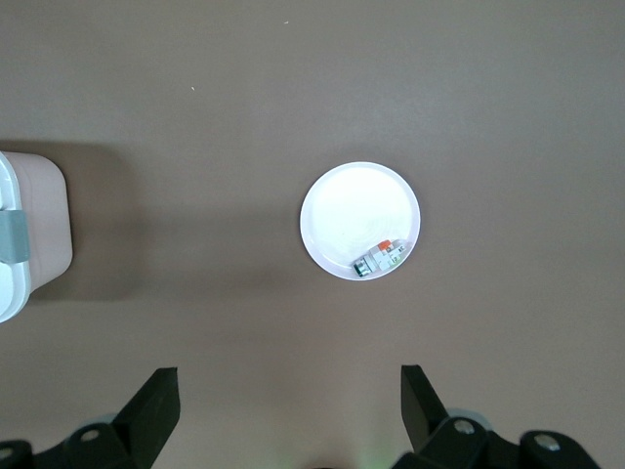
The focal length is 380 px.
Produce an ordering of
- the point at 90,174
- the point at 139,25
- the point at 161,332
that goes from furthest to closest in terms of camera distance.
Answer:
1. the point at 161,332
2. the point at 90,174
3. the point at 139,25

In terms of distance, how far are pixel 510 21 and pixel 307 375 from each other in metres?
0.635

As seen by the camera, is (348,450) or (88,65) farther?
(348,450)

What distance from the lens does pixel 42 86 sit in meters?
0.567

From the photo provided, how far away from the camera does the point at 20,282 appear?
46.8 cm

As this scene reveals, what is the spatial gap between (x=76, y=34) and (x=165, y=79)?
0.142 m

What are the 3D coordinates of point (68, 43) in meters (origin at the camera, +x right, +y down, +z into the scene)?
(-0.364, -0.285, 0.555)

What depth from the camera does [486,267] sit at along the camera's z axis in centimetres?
61.0

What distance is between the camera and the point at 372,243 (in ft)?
1.976

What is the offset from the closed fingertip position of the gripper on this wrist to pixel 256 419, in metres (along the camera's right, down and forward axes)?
(-0.094, 0.269, 0.510)

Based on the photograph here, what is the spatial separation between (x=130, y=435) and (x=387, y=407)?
63.0 centimetres

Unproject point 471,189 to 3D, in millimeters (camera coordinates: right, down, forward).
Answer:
(243, -73, 586)

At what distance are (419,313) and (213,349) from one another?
0.355m

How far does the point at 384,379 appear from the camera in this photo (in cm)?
65.3

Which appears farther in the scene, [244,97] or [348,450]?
[348,450]

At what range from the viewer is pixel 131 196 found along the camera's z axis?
59.8 centimetres

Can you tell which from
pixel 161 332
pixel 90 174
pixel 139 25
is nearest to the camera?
pixel 139 25

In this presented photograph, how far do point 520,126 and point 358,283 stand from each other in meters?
0.345

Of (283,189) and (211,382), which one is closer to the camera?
(283,189)

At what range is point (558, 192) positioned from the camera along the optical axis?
0.584 m

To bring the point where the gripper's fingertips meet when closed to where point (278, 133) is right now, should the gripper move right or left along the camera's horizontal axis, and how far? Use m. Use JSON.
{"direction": "left", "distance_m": 0.044}

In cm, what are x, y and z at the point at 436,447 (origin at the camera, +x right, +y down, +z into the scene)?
(3.1, 5.4, 9.6)

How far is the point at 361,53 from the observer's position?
550 millimetres

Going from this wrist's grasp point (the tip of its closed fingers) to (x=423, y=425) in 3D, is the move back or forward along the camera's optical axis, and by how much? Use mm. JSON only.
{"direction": "back", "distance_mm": 46}

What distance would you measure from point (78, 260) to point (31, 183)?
0.167m

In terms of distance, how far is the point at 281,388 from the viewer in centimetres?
66.0

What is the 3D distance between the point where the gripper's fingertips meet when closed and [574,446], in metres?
0.103
